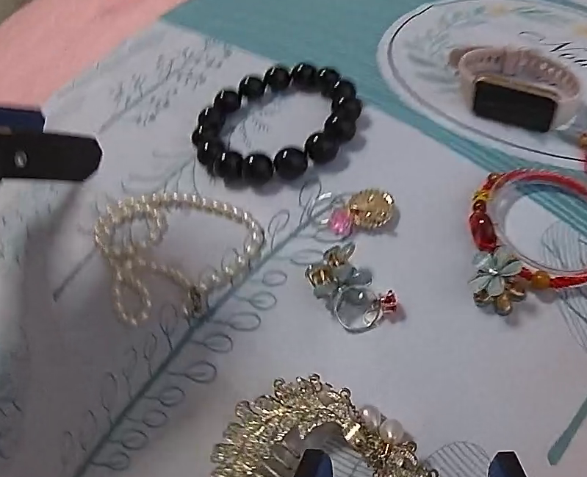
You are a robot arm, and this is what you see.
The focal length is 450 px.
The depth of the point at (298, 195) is 20.1 cm.
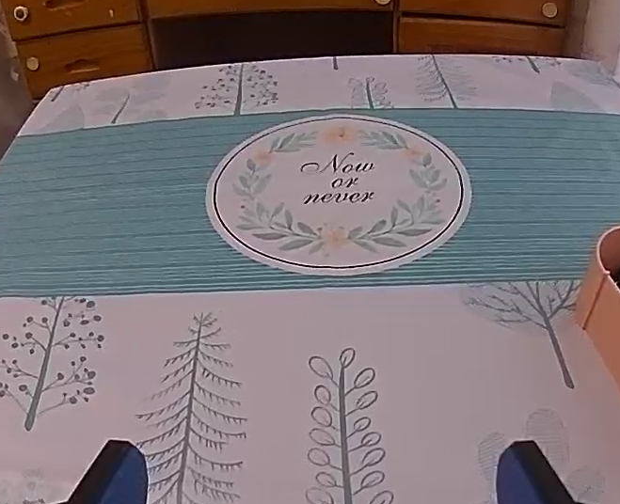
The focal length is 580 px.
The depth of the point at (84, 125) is 55.4 cm.
